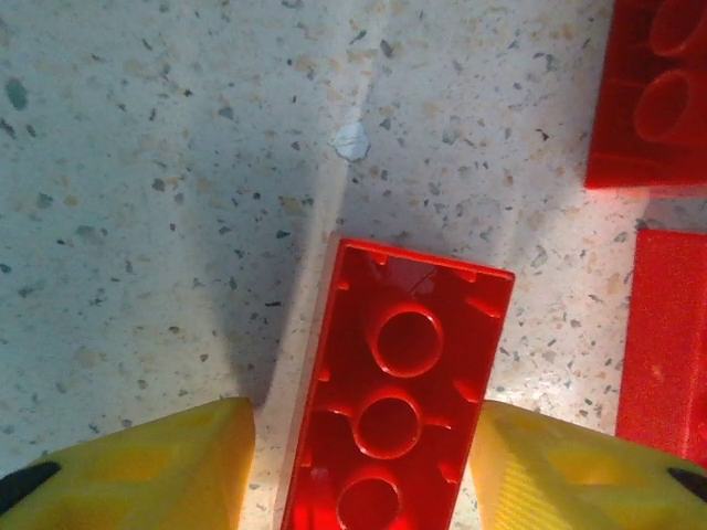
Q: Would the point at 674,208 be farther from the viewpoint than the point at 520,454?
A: yes
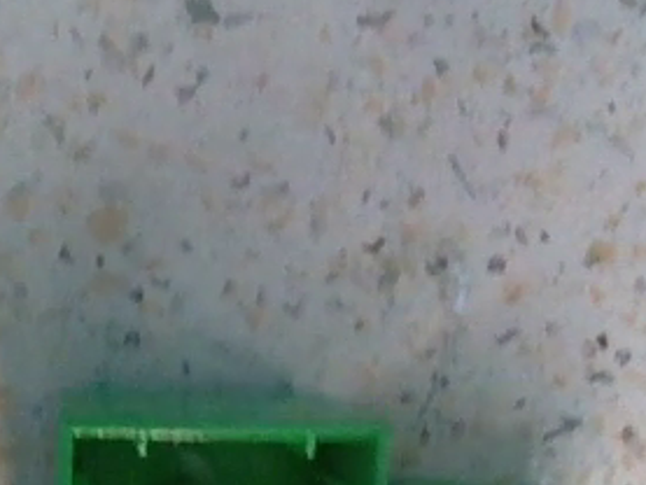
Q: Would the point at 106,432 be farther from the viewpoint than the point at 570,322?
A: no
